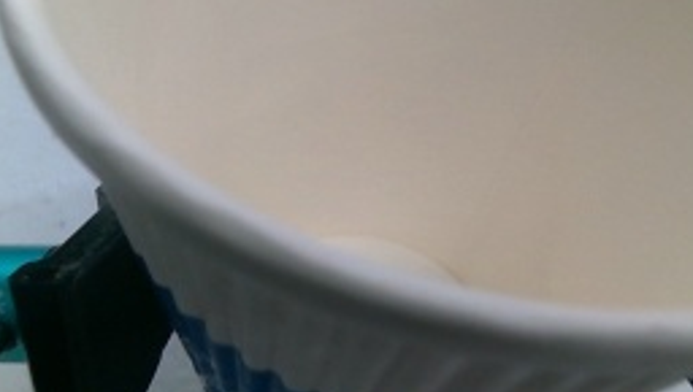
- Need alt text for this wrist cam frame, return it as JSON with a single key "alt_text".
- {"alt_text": "Blurry close-up looking over the rim of an empty cup with a ridged outer wall, with a dark gripper part at the lower left."}
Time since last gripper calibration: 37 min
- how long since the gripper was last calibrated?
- It was last calibrated 37 minutes ago.
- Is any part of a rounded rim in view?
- Yes, a rounded rim curves across the frame.
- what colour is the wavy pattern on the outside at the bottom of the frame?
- Blue
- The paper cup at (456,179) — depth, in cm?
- Around 11.0 centimetres.
